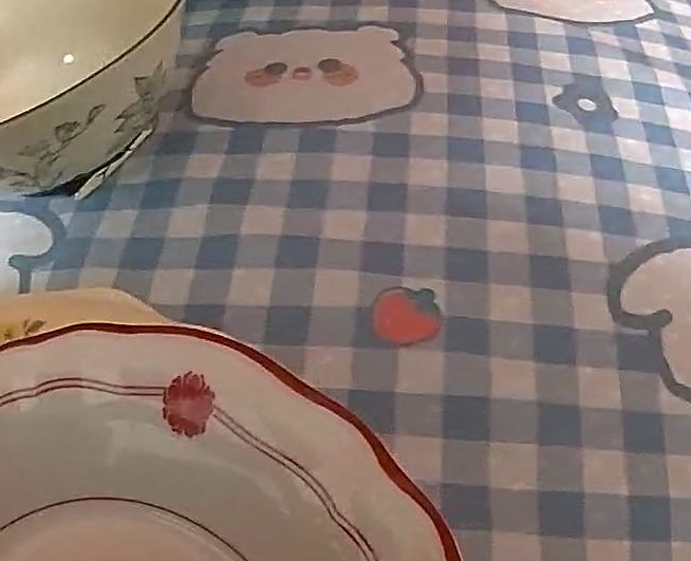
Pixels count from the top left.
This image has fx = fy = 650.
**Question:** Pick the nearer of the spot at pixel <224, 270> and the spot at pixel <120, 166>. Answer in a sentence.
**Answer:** In the depth comparison of the spot at pixel <224, 270> and the spot at pixel <120, 166>, the closer one is the spot at pixel <224, 270>.

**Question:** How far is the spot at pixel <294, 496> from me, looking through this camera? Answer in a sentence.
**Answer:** From the viewpoint of this photo, the spot at pixel <294, 496> is 0.115 m away.

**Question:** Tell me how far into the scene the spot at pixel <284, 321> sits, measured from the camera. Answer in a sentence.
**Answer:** The camera sees the spot at pixel <284, 321> at a depth of 0.213 m.

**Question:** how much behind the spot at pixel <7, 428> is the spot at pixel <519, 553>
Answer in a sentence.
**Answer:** The additional distance from the camera to the spot at pixel <519, 553>, beyond the spot at pixel <7, 428>, is 0.034 m.

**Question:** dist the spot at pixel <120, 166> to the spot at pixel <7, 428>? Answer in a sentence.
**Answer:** The direct distance between the spot at pixel <120, 166> and the spot at pixel <7, 428> works out to 0.151 m.

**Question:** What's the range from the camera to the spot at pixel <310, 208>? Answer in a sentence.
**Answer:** Looking through the camera, the spot at pixel <310, 208> is about 0.239 m away.

